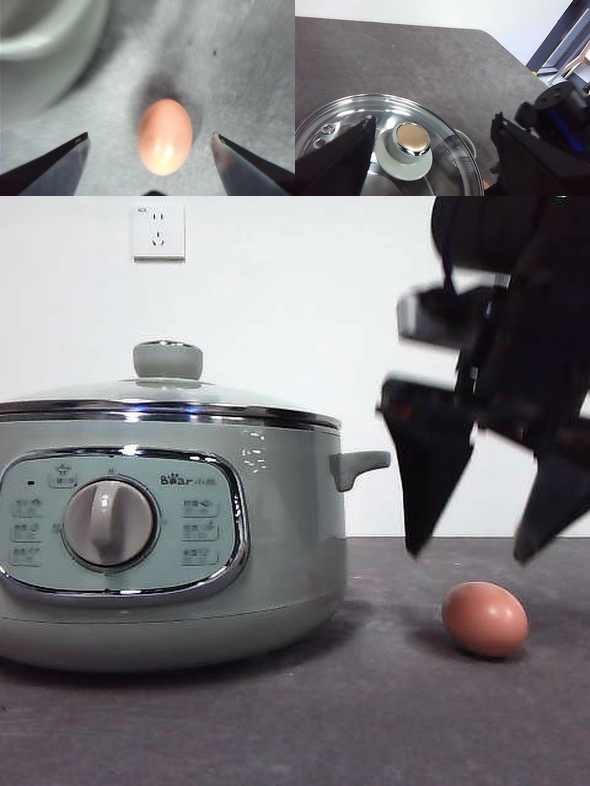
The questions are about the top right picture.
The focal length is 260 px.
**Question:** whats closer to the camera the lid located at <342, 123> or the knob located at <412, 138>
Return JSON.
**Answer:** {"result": "knob"}

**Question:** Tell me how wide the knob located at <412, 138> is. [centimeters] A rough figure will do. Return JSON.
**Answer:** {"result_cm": 6}

